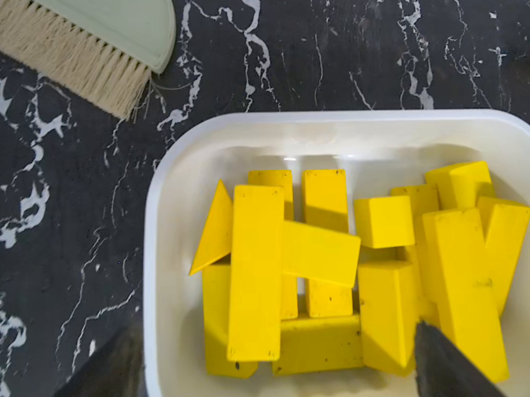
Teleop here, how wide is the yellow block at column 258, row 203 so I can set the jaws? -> ~2.9 centimetres
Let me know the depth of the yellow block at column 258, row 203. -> ~20.0 centimetres
